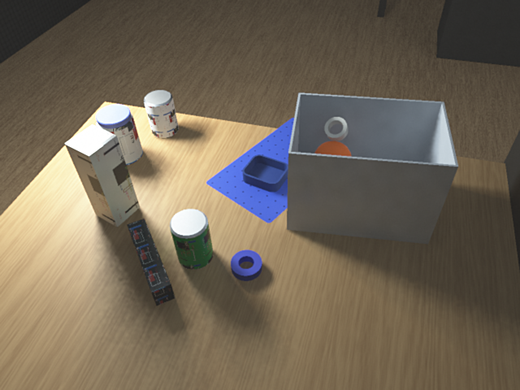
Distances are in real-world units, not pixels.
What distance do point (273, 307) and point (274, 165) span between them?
39.0 centimetres

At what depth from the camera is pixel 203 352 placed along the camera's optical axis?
0.789 meters

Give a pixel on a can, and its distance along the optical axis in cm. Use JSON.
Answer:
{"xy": [161, 114], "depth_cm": 115.5}

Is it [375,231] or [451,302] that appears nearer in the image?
[451,302]

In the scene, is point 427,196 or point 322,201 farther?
point 322,201

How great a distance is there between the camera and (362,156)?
1.050m

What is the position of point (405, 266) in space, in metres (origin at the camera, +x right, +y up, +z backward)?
(0.294, -0.146, -0.903)

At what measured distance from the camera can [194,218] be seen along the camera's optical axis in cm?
86.2

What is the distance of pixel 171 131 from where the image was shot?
3.953ft

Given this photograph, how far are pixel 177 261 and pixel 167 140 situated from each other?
1.332 feet

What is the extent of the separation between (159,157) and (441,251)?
0.714 meters

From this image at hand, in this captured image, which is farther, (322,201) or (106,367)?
(322,201)

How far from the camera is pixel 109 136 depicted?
88.6 centimetres

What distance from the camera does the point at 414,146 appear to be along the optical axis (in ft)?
3.302

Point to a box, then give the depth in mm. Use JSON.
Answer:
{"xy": [151, 262], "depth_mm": 867}

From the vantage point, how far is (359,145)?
3.376 feet

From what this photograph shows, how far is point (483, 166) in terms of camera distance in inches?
43.44

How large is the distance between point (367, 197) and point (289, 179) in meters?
0.156

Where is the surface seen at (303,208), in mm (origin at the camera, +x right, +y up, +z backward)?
(90, -28, -922)
